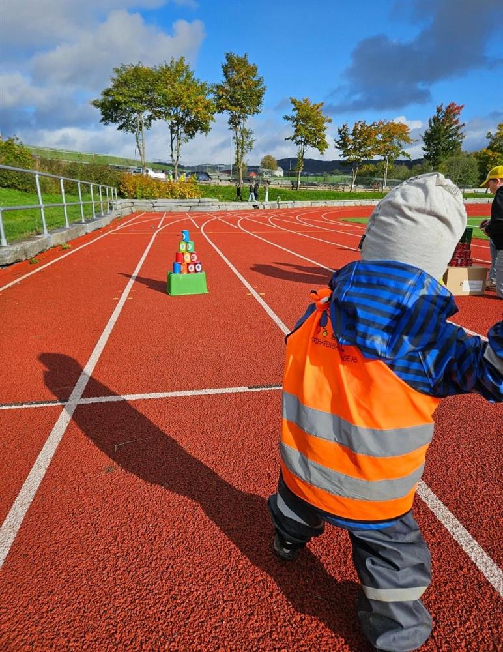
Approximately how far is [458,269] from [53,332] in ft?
20.3

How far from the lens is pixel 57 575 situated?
1.87 meters

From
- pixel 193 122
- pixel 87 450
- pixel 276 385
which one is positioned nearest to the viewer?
pixel 87 450

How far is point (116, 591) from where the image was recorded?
179cm

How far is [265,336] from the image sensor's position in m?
4.81

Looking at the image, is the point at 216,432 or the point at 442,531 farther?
the point at 216,432

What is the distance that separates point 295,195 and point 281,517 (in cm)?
4182

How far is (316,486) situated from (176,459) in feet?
4.73

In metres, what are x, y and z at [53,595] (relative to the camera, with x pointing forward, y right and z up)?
(1.77, -0.88, -1.20)

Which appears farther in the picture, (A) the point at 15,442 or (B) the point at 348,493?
(A) the point at 15,442

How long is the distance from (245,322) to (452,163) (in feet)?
186

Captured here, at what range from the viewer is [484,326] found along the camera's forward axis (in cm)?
534

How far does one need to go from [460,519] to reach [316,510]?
117 centimetres

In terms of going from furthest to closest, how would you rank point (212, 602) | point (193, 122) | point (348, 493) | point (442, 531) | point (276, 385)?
point (193, 122) > point (276, 385) > point (442, 531) > point (212, 602) > point (348, 493)

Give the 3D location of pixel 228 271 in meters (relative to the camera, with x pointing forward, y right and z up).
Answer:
(8.55, -0.50, 1.17)

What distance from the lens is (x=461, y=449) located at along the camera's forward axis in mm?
2801

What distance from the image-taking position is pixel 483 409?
3.33 m

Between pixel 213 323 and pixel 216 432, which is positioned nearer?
pixel 216 432

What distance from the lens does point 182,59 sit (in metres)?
34.3

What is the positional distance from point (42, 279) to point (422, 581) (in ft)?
25.6

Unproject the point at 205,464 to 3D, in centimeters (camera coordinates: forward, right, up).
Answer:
(262, -30, -91)

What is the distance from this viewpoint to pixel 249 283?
746 centimetres

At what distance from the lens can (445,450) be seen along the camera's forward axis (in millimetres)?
2789
